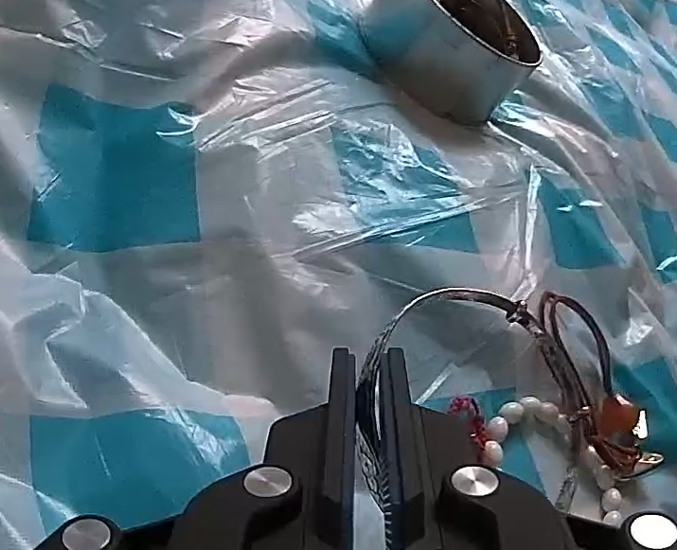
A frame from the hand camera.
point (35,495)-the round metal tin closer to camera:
Point (35,495).
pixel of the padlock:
Not in the image.
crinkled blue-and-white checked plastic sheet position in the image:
(29,97)
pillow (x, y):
Not in this picture.
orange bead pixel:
(623,418)
